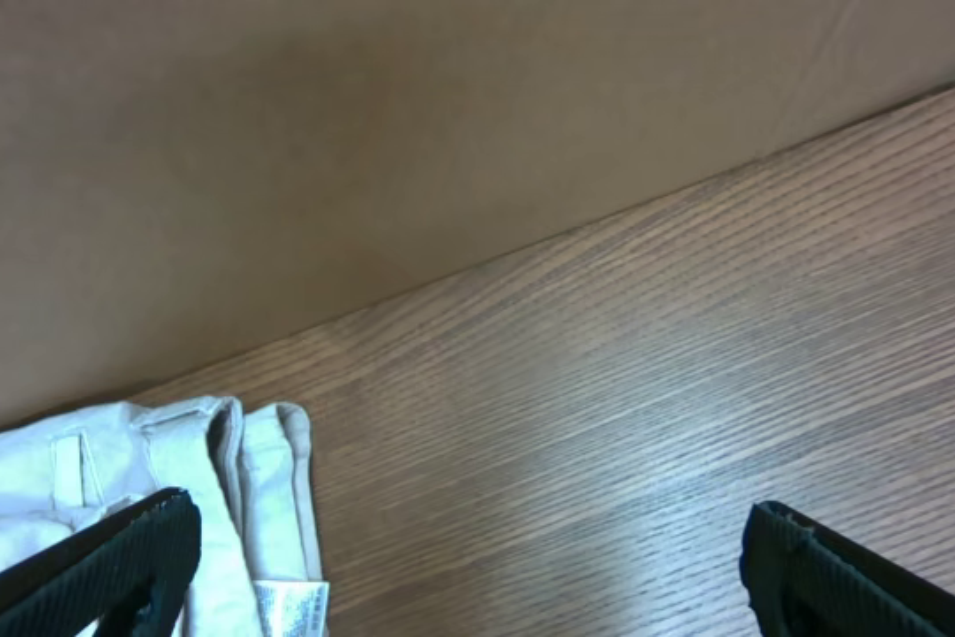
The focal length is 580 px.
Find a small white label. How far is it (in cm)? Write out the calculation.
Pixel: (292, 600)
Endpoints: (259, 608), (326, 608)
Span in pixels = 326 - 259 = 67 px
Real span ~ 3.4 cm
Depth = focal length * real span / span in pixels = 580 * 3.4 / 67 = 29.4 cm
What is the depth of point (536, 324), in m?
0.349
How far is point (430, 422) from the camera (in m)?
0.337
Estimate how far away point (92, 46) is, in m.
0.160
